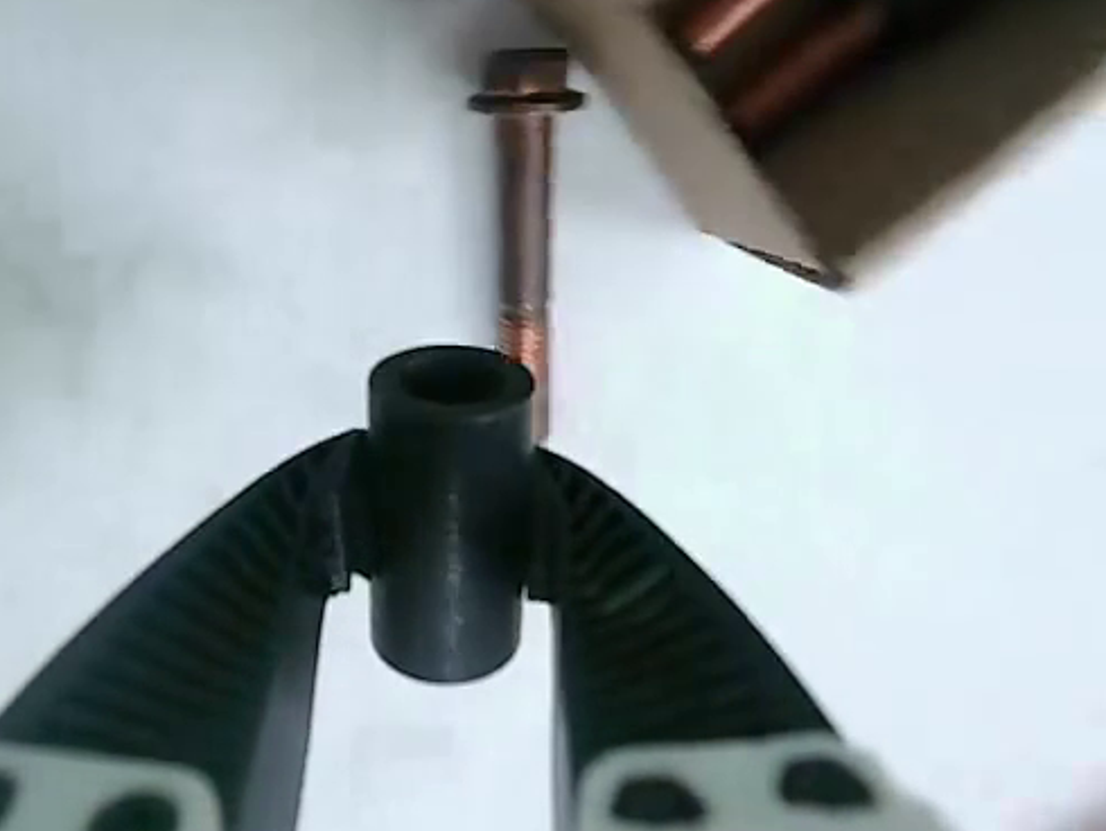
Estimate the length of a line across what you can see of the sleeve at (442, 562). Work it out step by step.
Physical size ≈ 4.4 cm
Opposite edges: (437, 683), (453, 347)
Size in the image = sqrt((453 - 437)^2 + (683 - 347)^2) = 336 px
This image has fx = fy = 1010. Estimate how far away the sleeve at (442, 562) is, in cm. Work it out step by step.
Depth = focal length * physical size / size in the image = 1010 * 4.4 / 336 = 13.2 cm
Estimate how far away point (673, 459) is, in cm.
21.4
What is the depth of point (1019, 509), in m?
0.227
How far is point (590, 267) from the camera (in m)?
0.201
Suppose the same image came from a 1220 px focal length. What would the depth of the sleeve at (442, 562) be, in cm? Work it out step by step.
Depth = focal length * physical size / size in the image = 1220 * 4.4 / 336 = 16.0 cm
